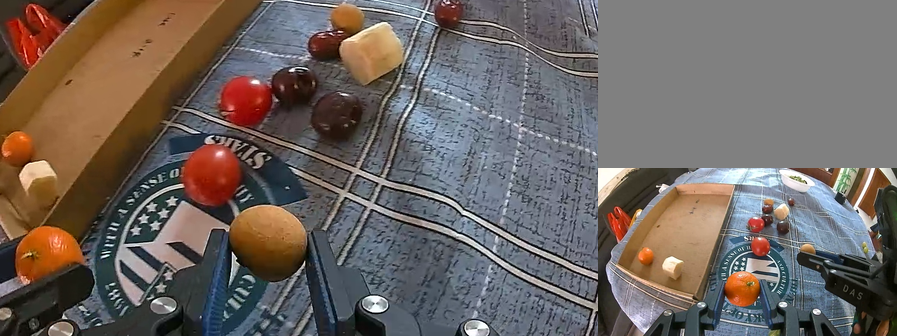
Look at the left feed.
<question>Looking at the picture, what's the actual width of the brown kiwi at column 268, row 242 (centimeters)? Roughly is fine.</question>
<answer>3 centimeters</answer>
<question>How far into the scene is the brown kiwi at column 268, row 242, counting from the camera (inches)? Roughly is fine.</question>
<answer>Looks like 4 inches.</answer>
